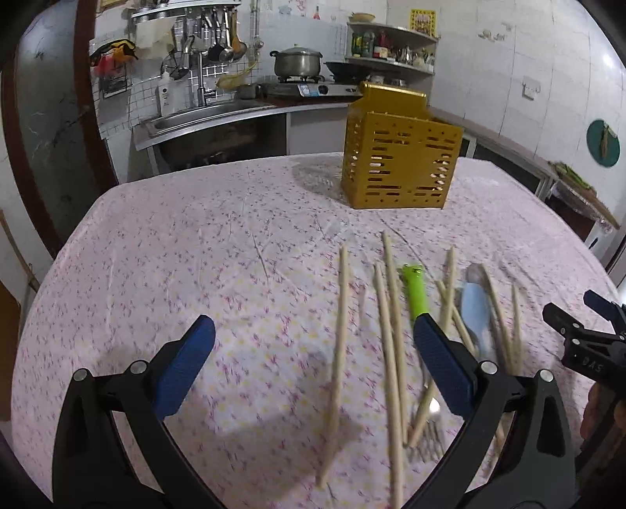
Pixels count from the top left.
**Question:** How far back is the point at (495,121) relative to the fork @ (429,421), as seen by the camera, in m?
**Answer:** 1.130

**Question:** How far back is the point at (345,217) relative to the point at (181,393), as seen by the camera, in m?
**Answer:** 0.222

**Question:** How far back is the point at (205,66) relative to the point at (461,372), as seen by the camera, in m?
**Answer:** 0.846

**Question:** How far back is the point at (332,145) relative to the point at (263,185), as seen by the camera, in m?
**Answer:** 0.900

**Question:** What is the Euclidean distance between the fork @ (429,421) and the point at (181,393), in m?
**Answer:** 0.157

**Question:** Between the point at (332,145) and the point at (263,185), how far is it, in m?
**Answer:** 1.035

**Question:** How far is it from the point at (461,372) over to the point at (345,217), in m?
**Answer:** 0.241

